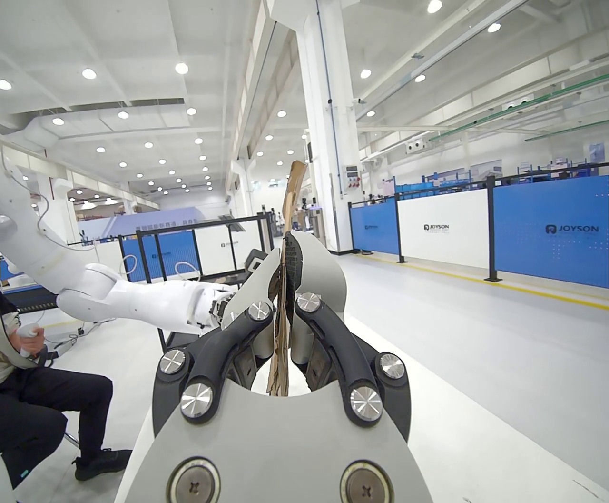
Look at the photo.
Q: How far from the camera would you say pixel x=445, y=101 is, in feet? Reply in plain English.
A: Pixel x=445, y=101 appears at a camera distance of 13.4 feet.
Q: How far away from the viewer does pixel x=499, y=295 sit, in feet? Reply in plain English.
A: The camera sees pixel x=499, y=295 at a depth of 6.6 feet.
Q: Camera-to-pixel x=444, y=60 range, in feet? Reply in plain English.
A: The depth of pixel x=444, y=60 is 12.2 feet.
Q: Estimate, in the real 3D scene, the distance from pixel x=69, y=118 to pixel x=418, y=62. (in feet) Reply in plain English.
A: Going straight from pixel x=69, y=118 to pixel x=418, y=62 covers 20.9 feet.
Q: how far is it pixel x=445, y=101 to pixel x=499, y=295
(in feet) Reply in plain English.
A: The straight-line distance between pixel x=445, y=101 and pixel x=499, y=295 is 12.8 feet.
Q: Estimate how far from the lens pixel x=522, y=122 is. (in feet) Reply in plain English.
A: In this image, the depth of pixel x=522, y=122 is roughly 10.8 feet.
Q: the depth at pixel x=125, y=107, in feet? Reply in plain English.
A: The estimated depth of pixel x=125, y=107 from the camera is 14.0 feet.
